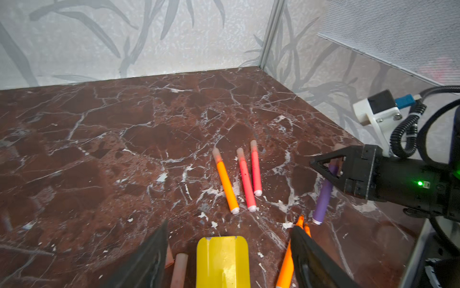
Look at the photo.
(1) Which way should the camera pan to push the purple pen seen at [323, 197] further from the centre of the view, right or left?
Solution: left
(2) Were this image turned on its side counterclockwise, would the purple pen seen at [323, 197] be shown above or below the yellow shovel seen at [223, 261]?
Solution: above
